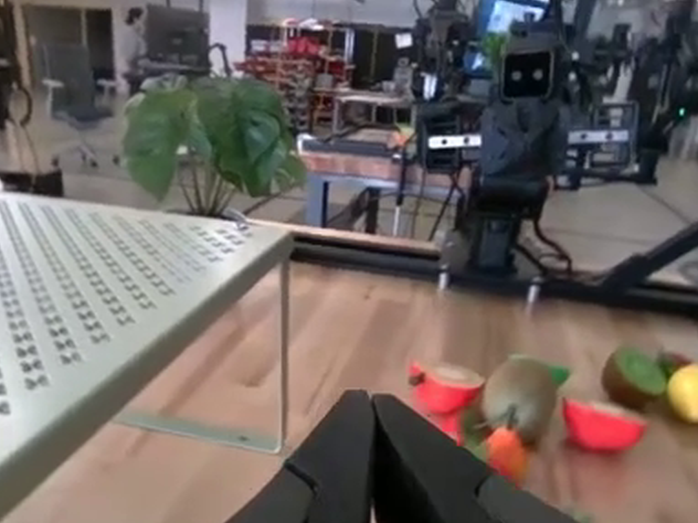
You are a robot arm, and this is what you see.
How far left or right of the fingertips is the fruit at [527, 388]?
0.152 m to the right.
Tool tip moves 0.15 m along its heading. Still short of the fruit at [527, 388] afterwards? (Y/N)
Y.
